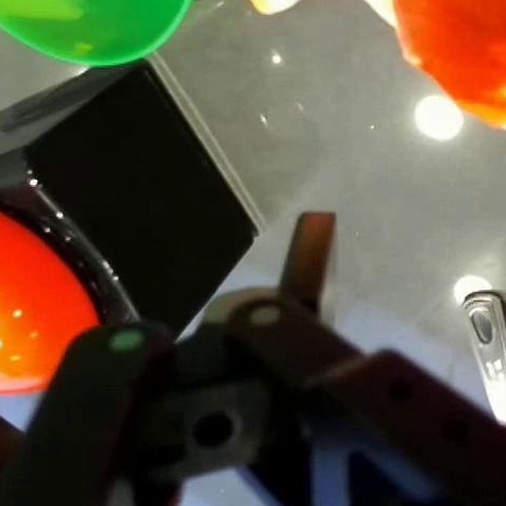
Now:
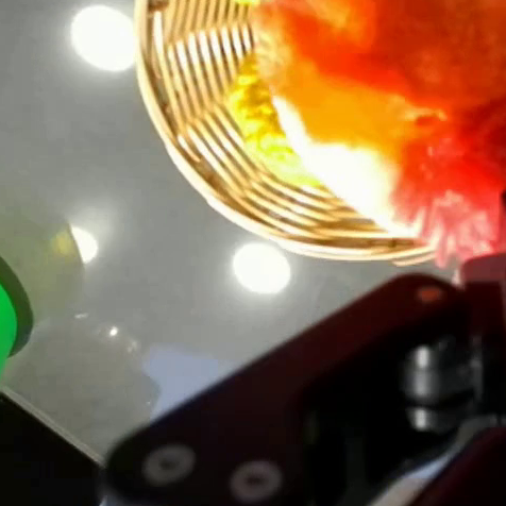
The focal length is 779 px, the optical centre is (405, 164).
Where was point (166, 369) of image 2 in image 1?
hidden
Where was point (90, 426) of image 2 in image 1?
[259, 150]
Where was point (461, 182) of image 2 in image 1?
moved
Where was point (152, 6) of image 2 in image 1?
out of view
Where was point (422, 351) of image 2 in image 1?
on the gripper
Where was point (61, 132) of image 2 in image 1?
out of view
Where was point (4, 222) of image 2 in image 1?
out of view
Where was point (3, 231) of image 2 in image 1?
out of view
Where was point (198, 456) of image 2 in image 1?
on the gripper
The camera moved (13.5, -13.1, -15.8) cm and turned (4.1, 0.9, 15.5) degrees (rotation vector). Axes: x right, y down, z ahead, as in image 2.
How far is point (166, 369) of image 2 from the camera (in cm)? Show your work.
In image 1: hidden, so can't triangulate
Estimated depth ≈ 44.9 cm
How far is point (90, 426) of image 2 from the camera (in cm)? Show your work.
In image 1: (259, 150)
Lens distortion: small
Corrected for the turn = (259, 150) rotated by (-4.1, -0.9, -15.5) degrees = (255, 247)
Parallax in y = 247 − 426 = -179 px
Pixels from centre = 247 − 164 = 83 px
Depth = (focal length × move down − pixels from centre × move ahead) ÷ parallax = (779 × (-13.1) − 83 × (-15.8)) ÷ (-179) = (-10204.9 − (-1311.4)) ÷ (-179) = -8893.5 ÷ (-179) = 49.7 cm
